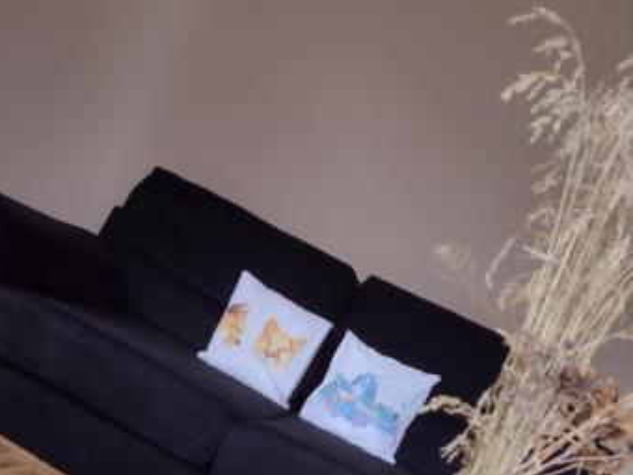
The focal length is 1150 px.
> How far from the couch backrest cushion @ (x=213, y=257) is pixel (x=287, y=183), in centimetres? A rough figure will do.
62 centimetres or so.
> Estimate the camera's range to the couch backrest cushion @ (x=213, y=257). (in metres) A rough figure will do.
The depth is 3.28 metres.
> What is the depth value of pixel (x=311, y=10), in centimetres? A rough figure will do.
373 centimetres, roughly.
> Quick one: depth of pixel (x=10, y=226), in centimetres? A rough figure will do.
Somewhere near 279 centimetres.
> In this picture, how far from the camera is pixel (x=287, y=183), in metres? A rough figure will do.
About 3.78 metres from the camera.
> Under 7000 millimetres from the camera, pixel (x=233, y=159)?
yes
